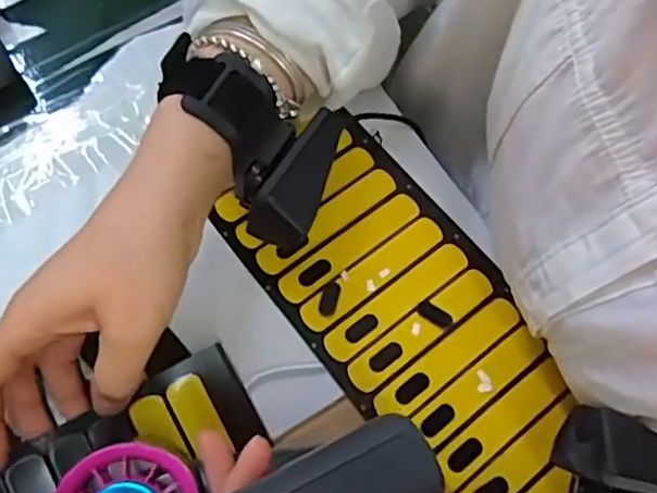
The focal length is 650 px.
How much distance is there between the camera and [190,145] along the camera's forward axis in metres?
0.27

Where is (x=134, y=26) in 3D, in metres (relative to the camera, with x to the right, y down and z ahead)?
(-0.123, -0.139, 0.400)

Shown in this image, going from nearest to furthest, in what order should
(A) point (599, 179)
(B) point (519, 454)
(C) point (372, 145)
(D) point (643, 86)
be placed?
(D) point (643, 86), (A) point (599, 179), (B) point (519, 454), (C) point (372, 145)

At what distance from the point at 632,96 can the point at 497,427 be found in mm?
172

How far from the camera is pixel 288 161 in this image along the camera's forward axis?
0.30 m

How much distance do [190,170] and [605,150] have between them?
164 mm

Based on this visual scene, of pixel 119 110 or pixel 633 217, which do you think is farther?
pixel 119 110

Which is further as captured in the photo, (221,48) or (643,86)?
(221,48)

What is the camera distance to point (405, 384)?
0.32 meters

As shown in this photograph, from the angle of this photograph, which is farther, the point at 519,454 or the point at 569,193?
the point at 519,454

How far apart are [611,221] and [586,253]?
0.052 ft

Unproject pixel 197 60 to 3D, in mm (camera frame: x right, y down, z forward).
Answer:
(-58, -82, 282)

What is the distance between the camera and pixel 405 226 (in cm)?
35.7

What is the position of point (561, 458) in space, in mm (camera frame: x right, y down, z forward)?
(96, 88, 272)

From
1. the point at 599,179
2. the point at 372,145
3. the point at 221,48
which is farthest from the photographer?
the point at 372,145

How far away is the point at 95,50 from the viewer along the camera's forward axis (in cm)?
39.5

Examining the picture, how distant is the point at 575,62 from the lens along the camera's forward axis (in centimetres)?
23.7

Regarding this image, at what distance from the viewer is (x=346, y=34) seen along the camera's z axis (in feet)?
0.97

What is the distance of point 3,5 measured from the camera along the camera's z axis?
0.40 m

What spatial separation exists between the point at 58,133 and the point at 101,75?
0.148ft

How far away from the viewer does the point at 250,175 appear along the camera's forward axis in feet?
0.97

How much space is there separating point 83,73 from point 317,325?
21.1cm

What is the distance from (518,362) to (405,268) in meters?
0.07
